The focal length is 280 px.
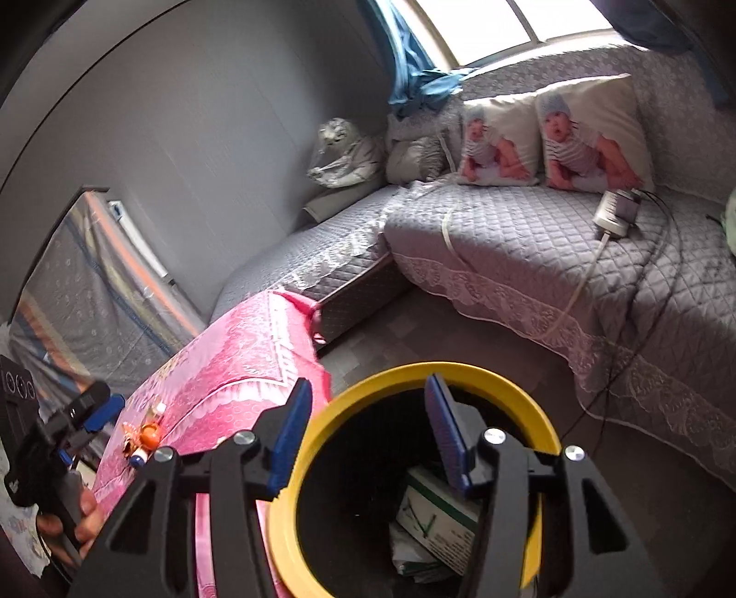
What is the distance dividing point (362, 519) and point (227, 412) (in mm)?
234

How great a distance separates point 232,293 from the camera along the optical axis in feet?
4.720

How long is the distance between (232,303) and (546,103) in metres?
1.561

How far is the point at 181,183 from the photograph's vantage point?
5.040ft

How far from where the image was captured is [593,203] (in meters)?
0.517

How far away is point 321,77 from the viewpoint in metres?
1.587

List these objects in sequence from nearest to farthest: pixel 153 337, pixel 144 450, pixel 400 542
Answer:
pixel 400 542, pixel 144 450, pixel 153 337

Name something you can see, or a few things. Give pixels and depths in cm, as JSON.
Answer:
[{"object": "grey quilted corner sofa", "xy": [529, 239], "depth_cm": 53.1}]

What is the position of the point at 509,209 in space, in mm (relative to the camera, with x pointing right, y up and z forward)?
(396, 289, 687)

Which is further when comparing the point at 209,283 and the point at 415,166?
the point at 209,283

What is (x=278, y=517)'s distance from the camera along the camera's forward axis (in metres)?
0.217

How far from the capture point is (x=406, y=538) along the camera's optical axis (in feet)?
0.873

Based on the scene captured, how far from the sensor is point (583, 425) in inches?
19.65

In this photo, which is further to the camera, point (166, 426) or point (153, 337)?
point (153, 337)

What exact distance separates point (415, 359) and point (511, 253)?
1.990 ft

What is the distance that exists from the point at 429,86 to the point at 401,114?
0.915 feet

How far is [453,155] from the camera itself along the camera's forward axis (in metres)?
1.221

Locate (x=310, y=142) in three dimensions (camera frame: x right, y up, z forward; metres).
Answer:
(-0.430, 1.257, 1.790)
